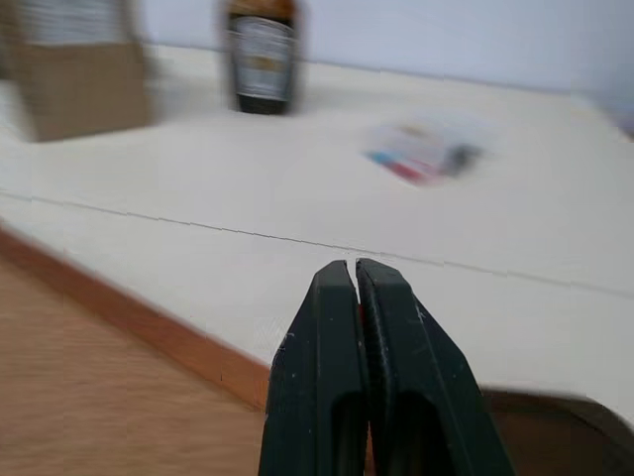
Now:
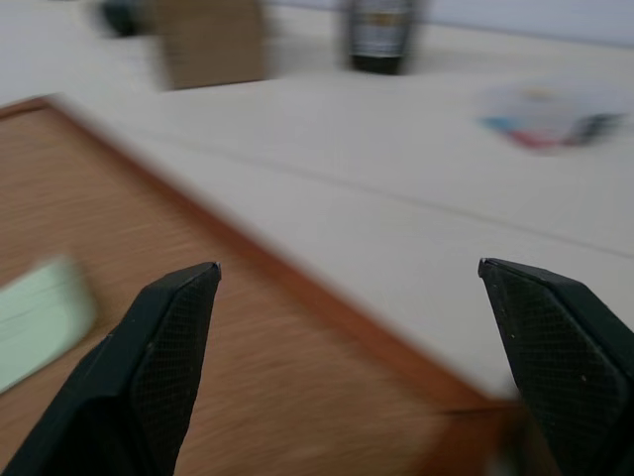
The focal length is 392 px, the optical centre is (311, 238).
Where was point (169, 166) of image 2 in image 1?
[41, 233]
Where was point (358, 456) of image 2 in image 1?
out of view
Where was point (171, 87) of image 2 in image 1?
[38, 139]
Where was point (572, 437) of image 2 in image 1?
on the gripper
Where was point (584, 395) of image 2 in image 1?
on the gripper
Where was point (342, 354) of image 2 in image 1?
hidden
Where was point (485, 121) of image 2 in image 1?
[371, 157]
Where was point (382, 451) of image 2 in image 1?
out of view
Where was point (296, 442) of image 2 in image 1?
out of view
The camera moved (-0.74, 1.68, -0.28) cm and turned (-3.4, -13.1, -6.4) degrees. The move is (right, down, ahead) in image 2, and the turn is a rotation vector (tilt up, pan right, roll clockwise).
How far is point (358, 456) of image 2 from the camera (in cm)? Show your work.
Same point in image 1: out of view, so can't triangulate
Depth ≈ 12.8 cm
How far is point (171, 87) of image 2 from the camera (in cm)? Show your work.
Same point in image 1: (38, 139)
Lens distortion: small
Without the rotation = (38, 139) rotated by (3.4, 13.1, 6.4) degrees = (163, 104)
Parallax in y = 104 − 87 = 17 px
Pixels from centre = 104 − 238 = -134 px
Depth = (focal length × move down − pixels from centre × move ahead) / parallax = (392 × 1.68 − (-134) × (-0.28)) / 17 = (658.56 − 37.52) / 17 = 621.04 / 17 = 36.5 cm
